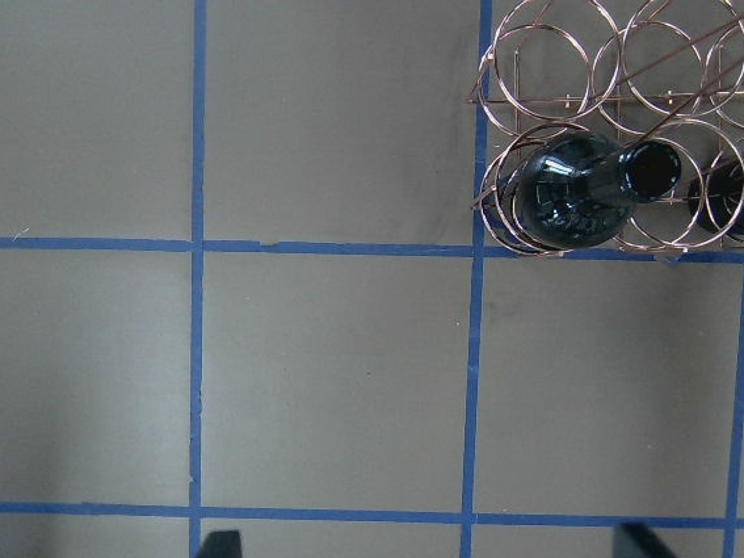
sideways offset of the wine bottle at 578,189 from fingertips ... right by 9.8 centimetres
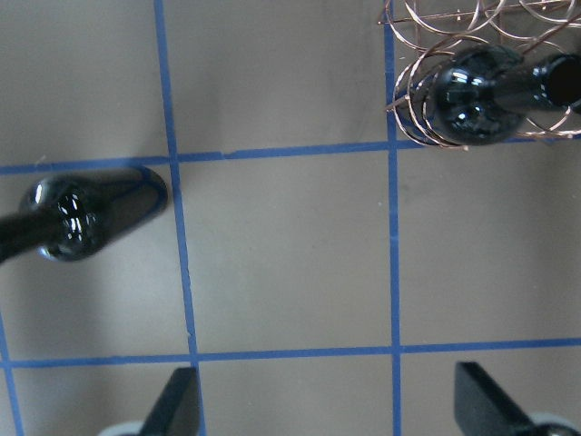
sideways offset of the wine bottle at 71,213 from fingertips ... left by 17.9 centimetres
